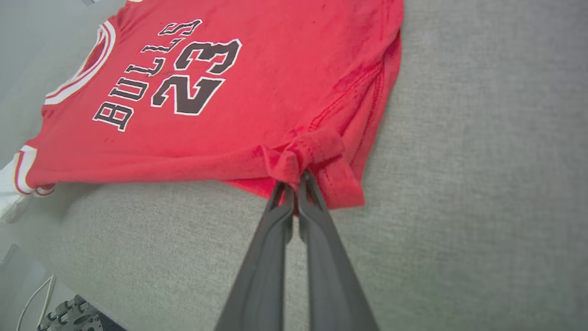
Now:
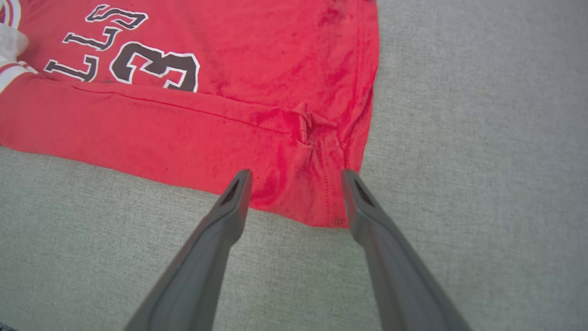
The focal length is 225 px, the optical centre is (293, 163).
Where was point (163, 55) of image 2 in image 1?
[213, 44]
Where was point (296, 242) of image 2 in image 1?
hidden
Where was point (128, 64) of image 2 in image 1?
[187, 59]
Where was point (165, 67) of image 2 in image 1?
[213, 54]
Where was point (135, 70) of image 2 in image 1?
[192, 61]
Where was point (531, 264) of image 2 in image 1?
out of view
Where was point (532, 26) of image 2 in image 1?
out of view
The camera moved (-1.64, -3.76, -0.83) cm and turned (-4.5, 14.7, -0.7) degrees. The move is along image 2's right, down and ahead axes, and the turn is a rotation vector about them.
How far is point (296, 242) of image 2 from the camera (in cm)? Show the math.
Match in image 1: hidden, so can't triangulate
Depth by eye: about 15.6 cm
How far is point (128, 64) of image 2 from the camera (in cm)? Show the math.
Match in image 1: (187, 59)
Lens distortion: small
Without the rotation = (187, 59) rotated by (4.5, -14.7, 0.7) degrees = (99, 13)
Parallax in y = 13 - 64 = -51 px
Pixels from centre = 13 - 163 = -150 px
Depth = (focal length * move down - pixels from centre * move ahead) / parallax = (225 * (-3.76) - (-150) * (-0.83)) / (-51) = (-846 - 124.5) / (-51) = -970.5 / (-51) = 19.0 cm
